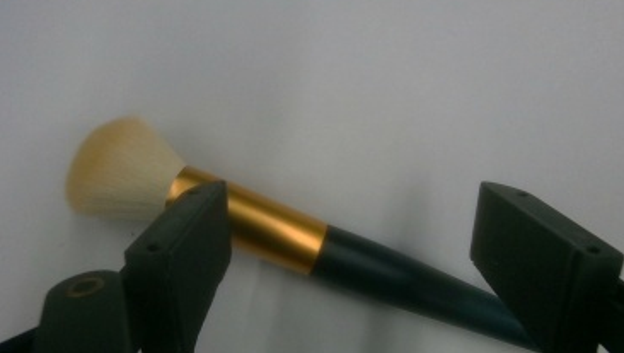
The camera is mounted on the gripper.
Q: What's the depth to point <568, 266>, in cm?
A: I'd say 6.7 centimetres.
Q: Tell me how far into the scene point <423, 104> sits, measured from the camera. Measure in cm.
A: It's 14.3 centimetres away.
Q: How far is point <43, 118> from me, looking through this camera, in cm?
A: About 13.8 centimetres.
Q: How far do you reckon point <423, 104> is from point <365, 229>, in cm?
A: approx 5.3 centimetres
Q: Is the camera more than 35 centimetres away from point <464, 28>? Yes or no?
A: No.
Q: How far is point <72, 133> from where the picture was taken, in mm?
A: About 137 millimetres from the camera.
